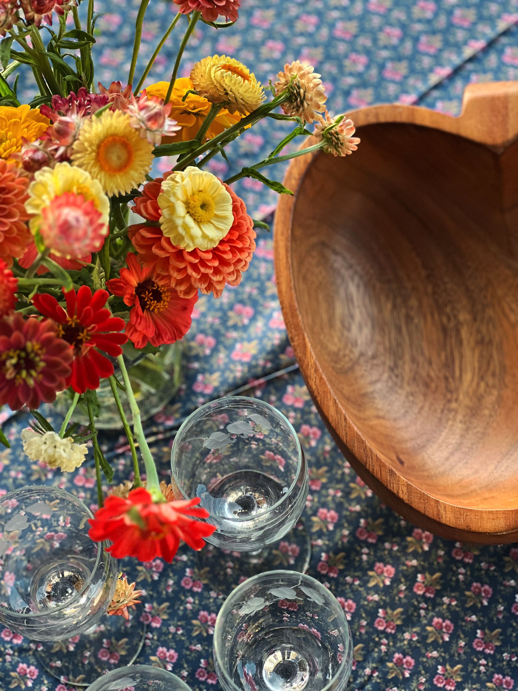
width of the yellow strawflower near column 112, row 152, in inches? 1.5 inches
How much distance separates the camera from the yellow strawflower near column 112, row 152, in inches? 18.1 inches
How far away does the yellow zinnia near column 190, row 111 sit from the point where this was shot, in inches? 21.2 inches
